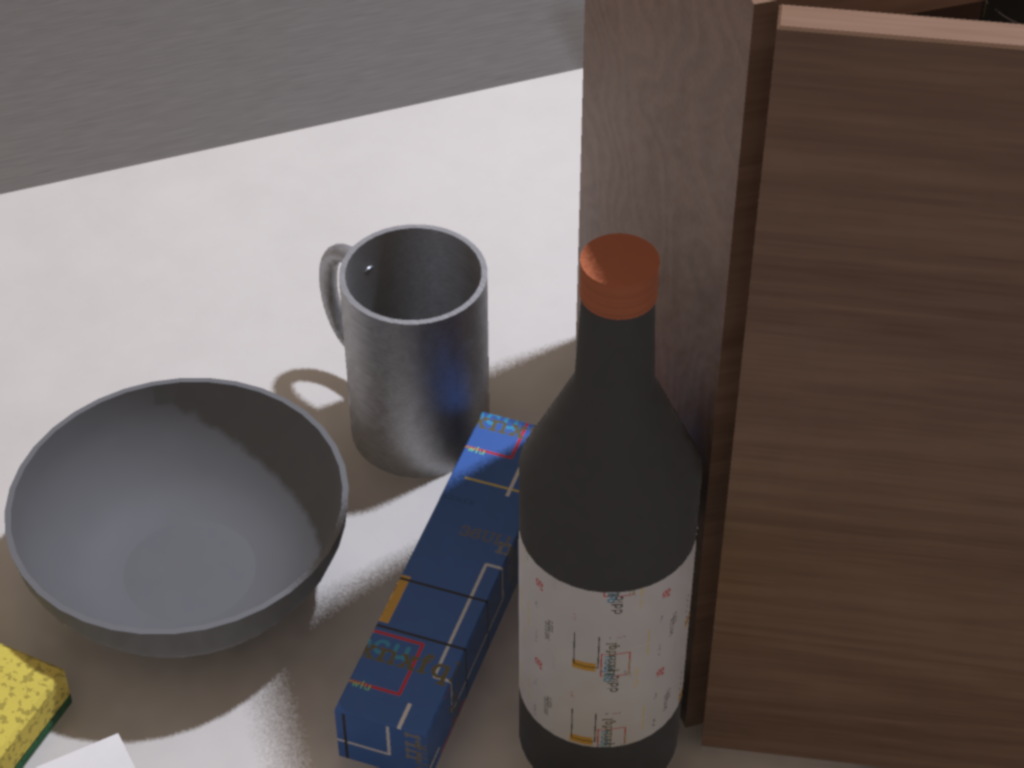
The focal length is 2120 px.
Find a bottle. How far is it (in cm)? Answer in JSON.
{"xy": [607, 536], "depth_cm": 85.2}
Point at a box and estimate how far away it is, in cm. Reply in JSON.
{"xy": [440, 610], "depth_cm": 101.3}
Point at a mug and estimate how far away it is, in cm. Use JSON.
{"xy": [411, 363], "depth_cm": 106.4}
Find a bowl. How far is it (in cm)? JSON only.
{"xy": [178, 515], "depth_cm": 110.0}
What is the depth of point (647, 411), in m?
0.836
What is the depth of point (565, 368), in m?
1.182
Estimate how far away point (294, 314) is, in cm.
121.3
